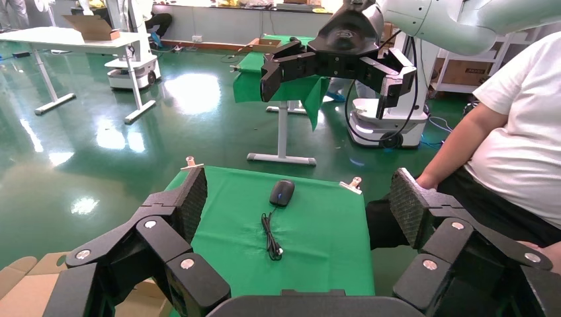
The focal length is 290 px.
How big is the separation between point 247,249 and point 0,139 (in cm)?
306.4

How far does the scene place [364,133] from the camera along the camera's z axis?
2518mm

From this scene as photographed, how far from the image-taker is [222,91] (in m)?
3.653

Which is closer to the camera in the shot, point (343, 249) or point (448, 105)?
point (343, 249)

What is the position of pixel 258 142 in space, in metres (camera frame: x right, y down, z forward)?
(-0.207, -0.183, 2.698)

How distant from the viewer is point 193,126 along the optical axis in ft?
9.550

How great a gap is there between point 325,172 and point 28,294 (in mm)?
1931

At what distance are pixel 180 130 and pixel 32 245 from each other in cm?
149.3

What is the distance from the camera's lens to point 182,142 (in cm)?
265.8

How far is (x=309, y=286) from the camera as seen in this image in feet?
2.010

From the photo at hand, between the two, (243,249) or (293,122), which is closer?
(243,249)

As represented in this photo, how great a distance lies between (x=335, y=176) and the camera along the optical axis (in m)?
2.252

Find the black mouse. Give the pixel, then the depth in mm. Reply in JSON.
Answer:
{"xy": [282, 192], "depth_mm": 825}

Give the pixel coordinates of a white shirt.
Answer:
(517, 151)

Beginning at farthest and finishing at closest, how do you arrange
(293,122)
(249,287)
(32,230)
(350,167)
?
1. (293,122)
2. (350,167)
3. (32,230)
4. (249,287)

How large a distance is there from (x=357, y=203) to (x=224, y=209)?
0.379 metres

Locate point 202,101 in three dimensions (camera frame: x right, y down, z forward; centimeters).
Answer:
(-93.1, -72.0, 341.5)

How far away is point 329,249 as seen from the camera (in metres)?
0.696

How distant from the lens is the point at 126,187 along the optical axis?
2113mm
